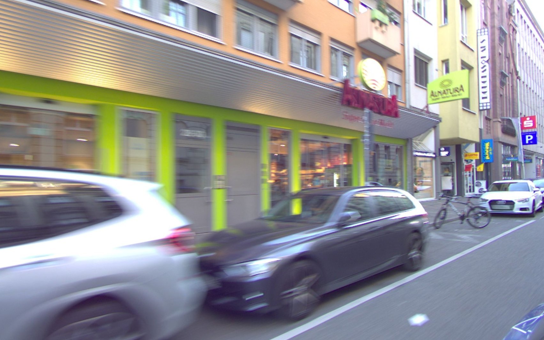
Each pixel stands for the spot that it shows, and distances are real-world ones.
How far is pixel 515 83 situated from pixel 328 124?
90.9ft

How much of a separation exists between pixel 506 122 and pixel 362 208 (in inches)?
1092

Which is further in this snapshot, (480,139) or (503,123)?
(503,123)

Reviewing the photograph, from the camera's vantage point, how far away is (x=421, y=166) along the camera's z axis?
59.5 ft

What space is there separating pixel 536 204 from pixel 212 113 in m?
12.3

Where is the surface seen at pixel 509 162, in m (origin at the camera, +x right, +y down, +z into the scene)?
(20.27, -0.65, 27.55)

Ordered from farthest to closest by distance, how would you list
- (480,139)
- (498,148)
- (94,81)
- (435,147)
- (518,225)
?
(498,148) → (480,139) → (435,147) → (518,225) → (94,81)

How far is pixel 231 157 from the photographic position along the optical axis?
29.0 ft

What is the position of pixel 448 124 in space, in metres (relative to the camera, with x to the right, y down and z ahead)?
(9.89, -2.45, 18.06)

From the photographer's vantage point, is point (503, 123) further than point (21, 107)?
Yes

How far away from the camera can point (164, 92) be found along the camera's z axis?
292 inches

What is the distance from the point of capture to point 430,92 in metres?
14.2

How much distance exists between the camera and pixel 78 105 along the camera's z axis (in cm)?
657

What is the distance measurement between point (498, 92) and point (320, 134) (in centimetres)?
2175

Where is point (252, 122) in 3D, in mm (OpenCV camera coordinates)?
(-585, -1335, 9377)

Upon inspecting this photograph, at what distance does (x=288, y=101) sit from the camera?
9.12 metres

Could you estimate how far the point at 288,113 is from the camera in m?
9.81

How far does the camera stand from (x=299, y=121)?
1059 cm

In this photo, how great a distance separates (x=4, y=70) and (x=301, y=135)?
316 inches

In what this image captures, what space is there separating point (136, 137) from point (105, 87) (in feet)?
3.88

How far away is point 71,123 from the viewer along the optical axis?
985 cm

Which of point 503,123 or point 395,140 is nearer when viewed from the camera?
point 395,140

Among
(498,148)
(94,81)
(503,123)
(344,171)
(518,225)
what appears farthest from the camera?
(503,123)
